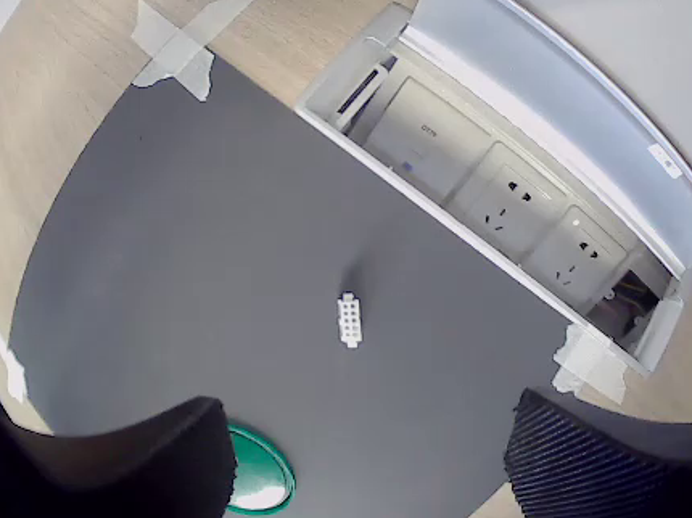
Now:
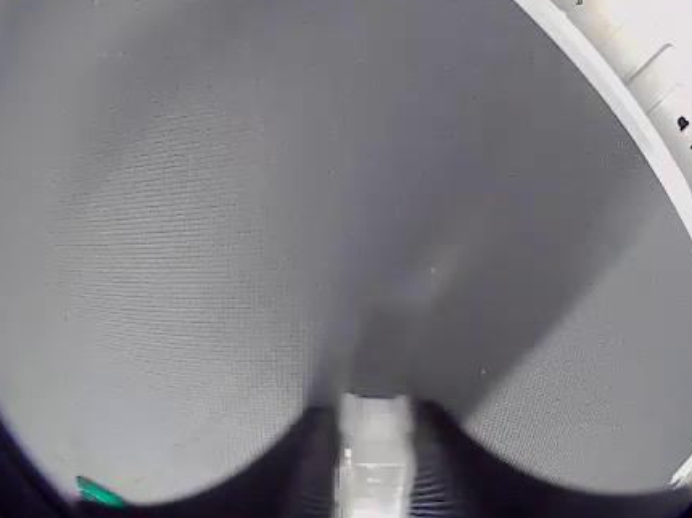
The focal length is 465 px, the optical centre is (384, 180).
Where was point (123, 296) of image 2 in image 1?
[254, 280]
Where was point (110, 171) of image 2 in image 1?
[247, 238]
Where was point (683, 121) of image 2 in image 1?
[512, 184]
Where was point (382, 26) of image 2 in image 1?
[330, 186]
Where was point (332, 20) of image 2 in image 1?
[315, 186]
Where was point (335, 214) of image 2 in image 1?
[324, 242]
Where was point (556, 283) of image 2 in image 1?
[396, 256]
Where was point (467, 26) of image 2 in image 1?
[355, 182]
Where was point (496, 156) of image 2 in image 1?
[368, 220]
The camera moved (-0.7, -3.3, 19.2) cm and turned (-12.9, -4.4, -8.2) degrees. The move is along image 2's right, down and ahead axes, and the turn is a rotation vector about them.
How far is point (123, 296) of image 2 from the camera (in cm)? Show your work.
Same point in image 1: (254, 280)
Lens distortion: too large to triangulate
Depth ≈ 7.3 cm
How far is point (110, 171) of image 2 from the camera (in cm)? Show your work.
Same point in image 1: (247, 238)
Lens distortion: too large to triangulate
Depth ≈ 7.3 cm
